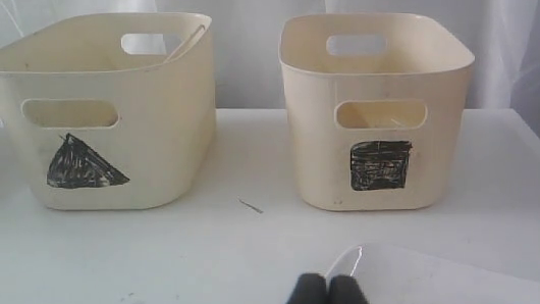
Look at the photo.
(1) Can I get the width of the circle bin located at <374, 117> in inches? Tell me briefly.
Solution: Just about 5.7 inches.
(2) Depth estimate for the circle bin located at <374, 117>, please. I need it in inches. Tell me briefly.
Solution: Maybe 18.8 inches.
